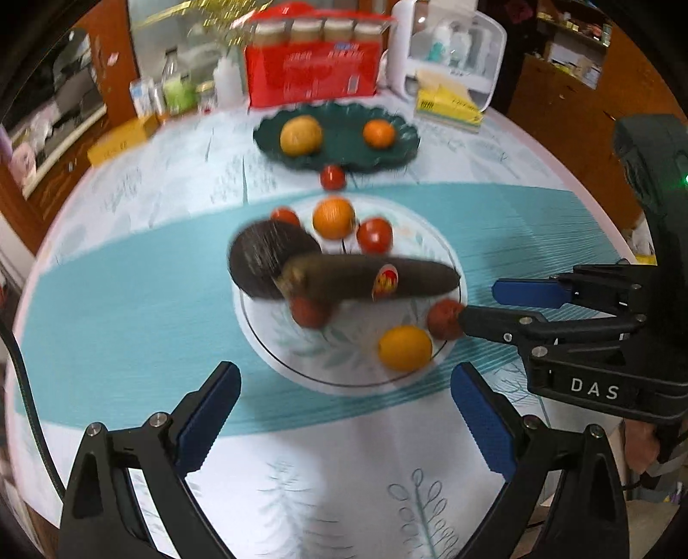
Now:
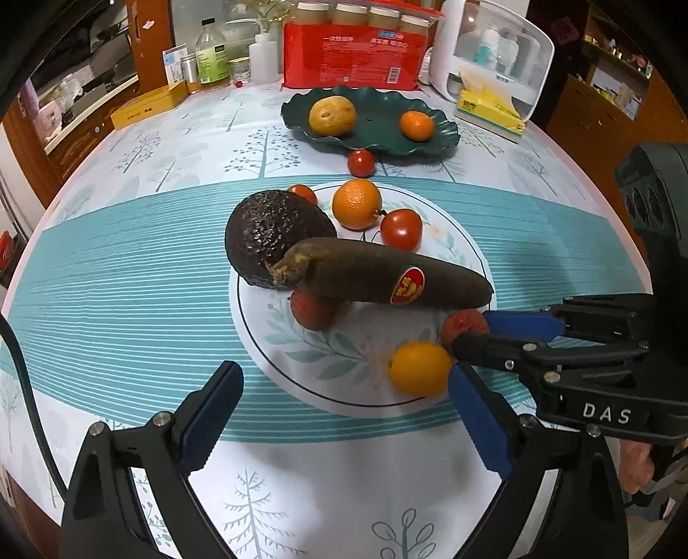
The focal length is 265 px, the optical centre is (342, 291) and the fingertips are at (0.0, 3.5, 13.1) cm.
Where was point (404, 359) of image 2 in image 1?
[391, 342]
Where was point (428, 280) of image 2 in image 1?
[402, 275]
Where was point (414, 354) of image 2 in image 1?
[398, 337]
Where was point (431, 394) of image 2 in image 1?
[418, 368]
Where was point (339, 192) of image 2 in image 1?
[316, 210]
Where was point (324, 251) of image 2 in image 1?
[313, 264]
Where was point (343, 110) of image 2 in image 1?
[310, 131]
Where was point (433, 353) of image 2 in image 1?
[414, 334]
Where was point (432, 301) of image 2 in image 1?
[408, 292]
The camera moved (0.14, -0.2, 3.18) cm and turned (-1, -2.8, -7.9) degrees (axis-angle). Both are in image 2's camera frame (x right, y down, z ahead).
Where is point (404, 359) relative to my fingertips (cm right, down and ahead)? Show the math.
Match in image 1: (391, 342)
Lens distortion: too large to triangulate
Depth ≈ 13.3 cm
Right of the camera ≈ 3.3 cm
Down from the camera ≈ 3.5 cm
From the fingertips = (right, down, depth) − fingertips = (3.3, 3.5, 13.3) − (0.0, 3.5, 13.1) = (3.3, 0.0, 0.2) cm
Would closing now pinch that exact spot? maybe
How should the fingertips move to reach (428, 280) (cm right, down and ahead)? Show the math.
Match in image 1: (402, 275)
Lens distortion: too large to triangulate
Depth ≈ 14.9 cm
Right of the camera ≈ 5.1 cm
Down from the camera ≈ -0.7 cm
From the fingertips = (right, down, depth) − fingertips = (5.1, -0.7, 14.9) − (0.0, 3.5, 13.1) = (5.1, -4.2, 1.8) cm
Would closing now pinch that exact spot? no
